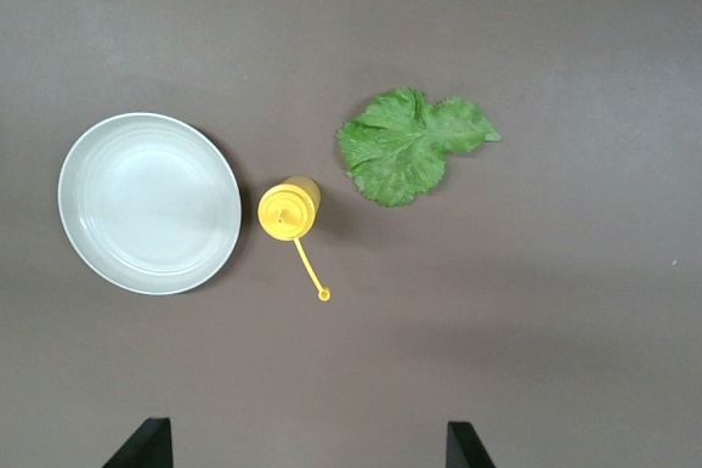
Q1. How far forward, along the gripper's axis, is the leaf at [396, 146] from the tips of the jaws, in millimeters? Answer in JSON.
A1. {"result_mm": 362}

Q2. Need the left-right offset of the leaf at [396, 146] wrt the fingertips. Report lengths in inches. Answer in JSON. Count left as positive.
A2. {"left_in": -2.8}

